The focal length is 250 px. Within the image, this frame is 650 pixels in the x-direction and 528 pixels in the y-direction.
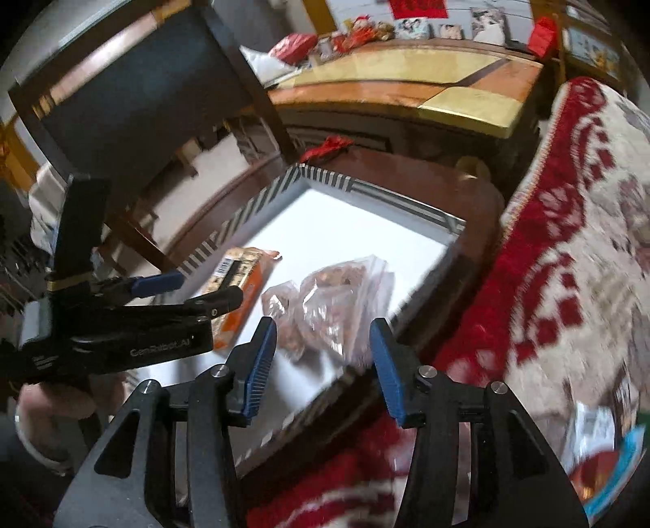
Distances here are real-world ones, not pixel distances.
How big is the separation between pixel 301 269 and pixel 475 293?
166 millimetres

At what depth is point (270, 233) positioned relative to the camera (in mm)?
296

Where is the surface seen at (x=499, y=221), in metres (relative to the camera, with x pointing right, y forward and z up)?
(0.178, 0.203, 0.045)

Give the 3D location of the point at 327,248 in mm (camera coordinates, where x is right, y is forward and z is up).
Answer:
(5, 250, 18)

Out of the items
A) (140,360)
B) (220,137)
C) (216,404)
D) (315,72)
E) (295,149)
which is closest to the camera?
(216,404)

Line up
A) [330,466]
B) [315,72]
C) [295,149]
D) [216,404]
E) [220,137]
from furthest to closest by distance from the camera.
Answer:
[220,137] → [315,72] → [295,149] → [330,466] → [216,404]

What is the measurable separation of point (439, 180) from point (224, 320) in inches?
10.55

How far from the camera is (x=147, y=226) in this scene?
148.7 centimetres

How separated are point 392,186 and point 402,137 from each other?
0.27 meters

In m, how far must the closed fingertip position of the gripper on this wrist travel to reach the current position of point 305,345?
0.04

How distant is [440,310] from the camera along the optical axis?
17.5cm

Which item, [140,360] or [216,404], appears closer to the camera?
[216,404]

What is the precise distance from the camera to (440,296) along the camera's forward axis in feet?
0.59

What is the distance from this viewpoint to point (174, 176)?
2.02m

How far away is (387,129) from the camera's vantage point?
1.546 feet

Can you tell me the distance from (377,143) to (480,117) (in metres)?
0.28

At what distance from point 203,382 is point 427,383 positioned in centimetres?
7.4

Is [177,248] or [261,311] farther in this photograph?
[177,248]

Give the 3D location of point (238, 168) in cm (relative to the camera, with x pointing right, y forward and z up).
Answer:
(-56.5, 153.3, 65.6)

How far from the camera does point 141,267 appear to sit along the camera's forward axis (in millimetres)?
1260

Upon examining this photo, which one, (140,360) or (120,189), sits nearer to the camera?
(140,360)

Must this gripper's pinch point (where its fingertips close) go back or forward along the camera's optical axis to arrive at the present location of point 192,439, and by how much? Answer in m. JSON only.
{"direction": "back", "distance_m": 0.081}

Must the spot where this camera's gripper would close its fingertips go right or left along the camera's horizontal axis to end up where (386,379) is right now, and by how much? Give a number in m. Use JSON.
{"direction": "right", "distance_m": 0.023}

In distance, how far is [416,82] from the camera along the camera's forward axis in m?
0.43

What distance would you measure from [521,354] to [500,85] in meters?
0.57

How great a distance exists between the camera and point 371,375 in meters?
0.16

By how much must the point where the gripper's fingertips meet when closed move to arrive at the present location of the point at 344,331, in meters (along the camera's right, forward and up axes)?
(0.013, 0.020, -0.003)
